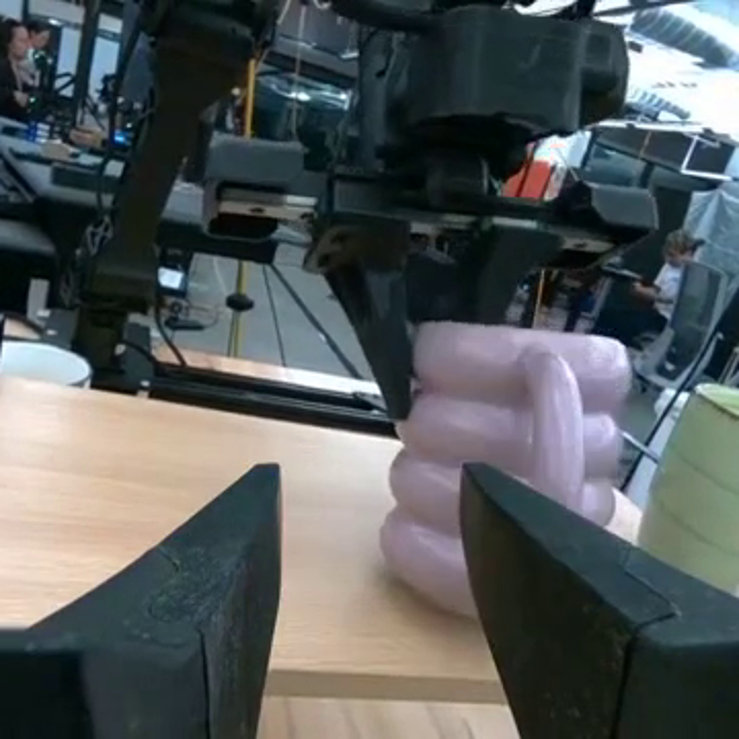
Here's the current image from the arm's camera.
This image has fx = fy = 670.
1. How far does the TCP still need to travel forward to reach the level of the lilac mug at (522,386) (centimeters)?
12.7 cm.
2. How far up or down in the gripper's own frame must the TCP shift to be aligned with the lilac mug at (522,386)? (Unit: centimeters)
Down: 3.4 cm.
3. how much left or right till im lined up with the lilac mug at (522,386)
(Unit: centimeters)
Right: 6.4 cm.
